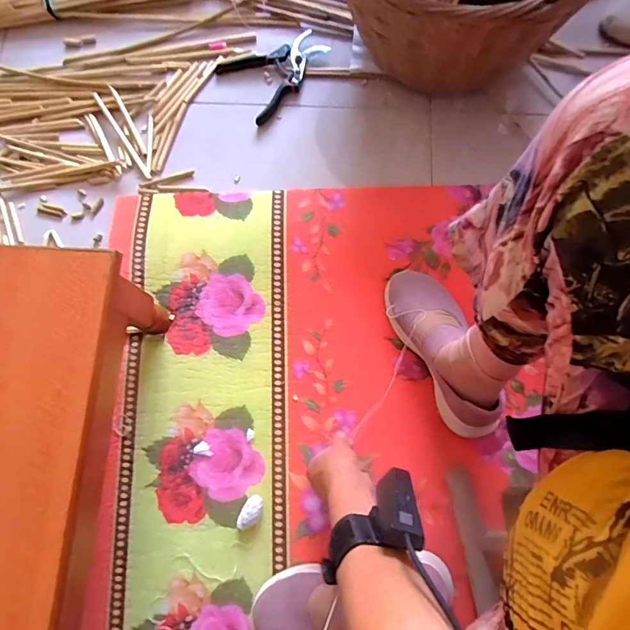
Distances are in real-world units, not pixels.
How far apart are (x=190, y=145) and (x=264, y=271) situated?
0.263 m

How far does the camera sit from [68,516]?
0.377 metres

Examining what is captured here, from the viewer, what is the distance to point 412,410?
0.603 m

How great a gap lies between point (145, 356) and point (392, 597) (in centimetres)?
47.9

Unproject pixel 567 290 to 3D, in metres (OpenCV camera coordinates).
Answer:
(0.158, -0.015, 0.261)

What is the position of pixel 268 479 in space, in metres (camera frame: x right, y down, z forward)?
(-0.066, 0.232, 0.589)

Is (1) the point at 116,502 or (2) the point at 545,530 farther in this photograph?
(1) the point at 116,502

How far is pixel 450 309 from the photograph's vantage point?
1.964 ft

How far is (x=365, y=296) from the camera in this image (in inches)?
25.31

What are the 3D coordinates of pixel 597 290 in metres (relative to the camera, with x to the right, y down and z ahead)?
(0.172, -0.015, 0.253)

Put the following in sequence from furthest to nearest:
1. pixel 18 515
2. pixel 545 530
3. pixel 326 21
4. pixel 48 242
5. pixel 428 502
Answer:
pixel 326 21 → pixel 48 242 → pixel 428 502 → pixel 18 515 → pixel 545 530

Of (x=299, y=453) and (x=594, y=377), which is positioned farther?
(x=299, y=453)

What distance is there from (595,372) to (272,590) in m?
0.474

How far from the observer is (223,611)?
55.4 cm

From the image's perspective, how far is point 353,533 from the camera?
1.166 ft

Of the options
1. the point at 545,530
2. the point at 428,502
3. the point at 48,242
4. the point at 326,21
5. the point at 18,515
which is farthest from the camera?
the point at 326,21

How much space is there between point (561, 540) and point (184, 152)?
71.0 centimetres

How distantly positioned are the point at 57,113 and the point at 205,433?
0.597 m

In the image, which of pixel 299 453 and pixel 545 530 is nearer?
pixel 545 530

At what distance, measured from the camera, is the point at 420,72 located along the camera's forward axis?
25.23 inches

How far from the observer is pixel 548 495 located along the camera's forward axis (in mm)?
302

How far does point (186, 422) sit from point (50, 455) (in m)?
0.226

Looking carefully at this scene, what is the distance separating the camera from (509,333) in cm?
36.5
